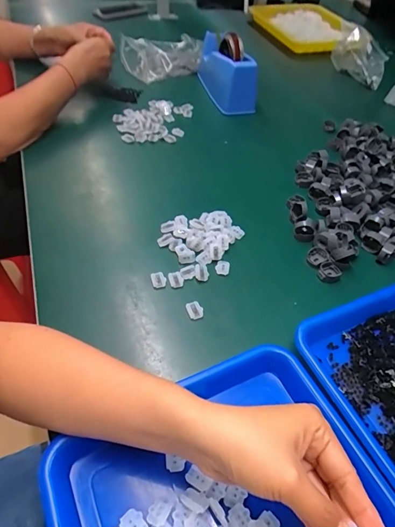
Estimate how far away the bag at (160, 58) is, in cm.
87.4
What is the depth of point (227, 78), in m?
0.73
